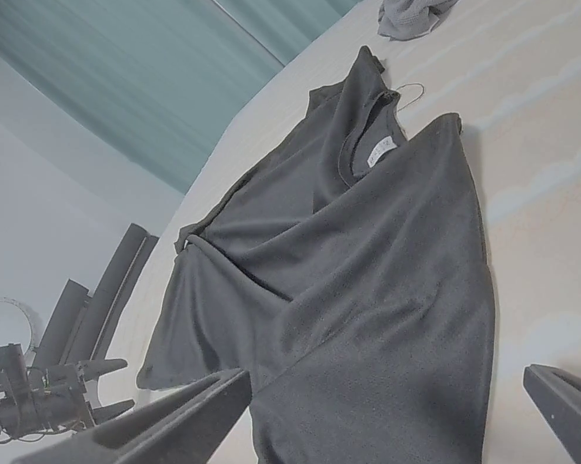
Input: What's the length of the vector from the point at (379, 65) to the point at (297, 243)?
[A] 1.542 metres [B] 0.272 metres [C] 0.865 metres [D] 0.485 metres
Output: B
Input: How far away does the point at (115, 76) sit from the point where this was shot?
[A] 1.958 metres [B] 3.126 metres [C] 0.768 metres [D] 1.226 metres
Output: A
Input: Given the point at (177, 21) and the point at (379, 65), return the one closer to the camera.
[A] the point at (177, 21) [B] the point at (379, 65)
Output: B
Input: Out of the point at (571, 400) and the point at (545, 440), which one is the farther away?
[A] the point at (545, 440) [B] the point at (571, 400)
Output: A
